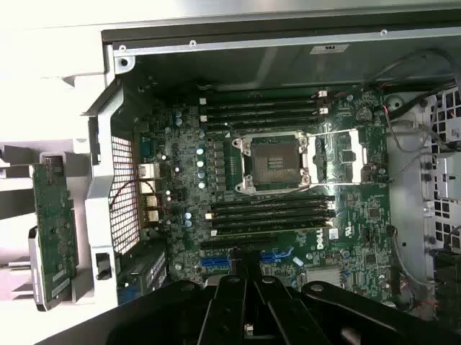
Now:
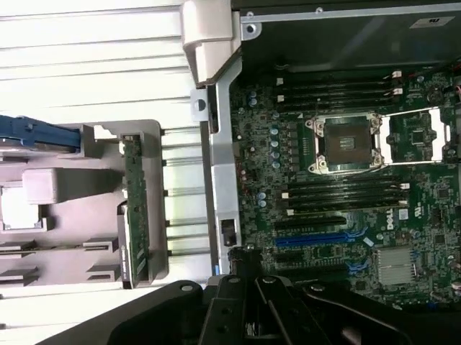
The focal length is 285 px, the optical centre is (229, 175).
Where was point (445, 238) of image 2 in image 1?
[376, 257]
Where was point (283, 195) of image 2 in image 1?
[206, 215]
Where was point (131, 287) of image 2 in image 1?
[45, 309]
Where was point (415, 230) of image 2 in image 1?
[345, 250]
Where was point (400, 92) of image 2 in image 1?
[326, 111]
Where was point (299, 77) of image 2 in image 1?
[226, 96]
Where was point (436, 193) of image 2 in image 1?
[367, 213]
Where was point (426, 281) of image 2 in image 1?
hidden
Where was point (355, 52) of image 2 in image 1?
[271, 73]
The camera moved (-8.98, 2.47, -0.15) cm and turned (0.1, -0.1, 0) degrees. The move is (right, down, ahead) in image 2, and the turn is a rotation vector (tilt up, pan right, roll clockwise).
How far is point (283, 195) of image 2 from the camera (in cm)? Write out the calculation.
Match in image 1: (206, 215)
Lens distortion: small
Corrected for the turn = (206, 215) rotated by (-0.1, 0.1, 0) degrees = (206, 216)
Shift in x = 206 - 283 = -77 px
Pixels from centre = 206 - 229 = -23 px
Depth = (focal length · move right - pixels from centre · move ahead) / shift = (285 · (-8.98) - (-23) · (-0.15)) / (-77) = (-2559.3 - 3.45) / (-77) = -2562.75 / (-77) = 33.3 cm
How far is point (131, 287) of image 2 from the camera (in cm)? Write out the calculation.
Match in image 1: (45, 309)
Lens distortion: small
Corrected for the turn = (45, 309) rotated by (-0.1, 0.1, 0) degrees = (46, 309)
Shift in x = 46 - 131 = -85 px
Pixels from centre = 46 - 229 = -183 px
Depth = (focal length · move right - pixels from centre · move ahead) / shift = (285 · (-8.98) - (-183) · (-0.15)) / (-85) = (-2559.3 - 27.45) / (-85) = -2586.75 / (-85) = 30.4 cm
